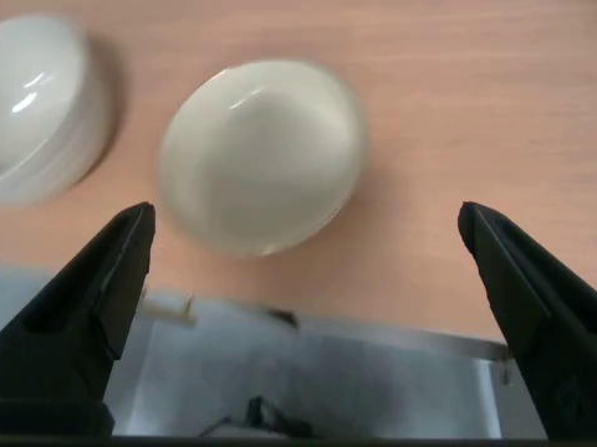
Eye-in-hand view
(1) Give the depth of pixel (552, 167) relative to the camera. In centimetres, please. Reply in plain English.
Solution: It's 25.8 cm away.
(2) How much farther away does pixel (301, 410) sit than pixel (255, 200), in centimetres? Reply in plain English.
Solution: Approximately 65.3 cm.
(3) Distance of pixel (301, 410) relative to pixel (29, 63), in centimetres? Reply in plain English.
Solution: roughly 86.5 cm
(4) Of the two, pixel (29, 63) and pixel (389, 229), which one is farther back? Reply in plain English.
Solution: I think pixel (29, 63).
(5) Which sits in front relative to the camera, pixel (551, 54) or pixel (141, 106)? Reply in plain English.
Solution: It looks like pixel (551, 54) is nearer.
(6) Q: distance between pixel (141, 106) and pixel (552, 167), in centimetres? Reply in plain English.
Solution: My estimate is 32.0 cm.
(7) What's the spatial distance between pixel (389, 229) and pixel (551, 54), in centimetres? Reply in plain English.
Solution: ~17.4 cm
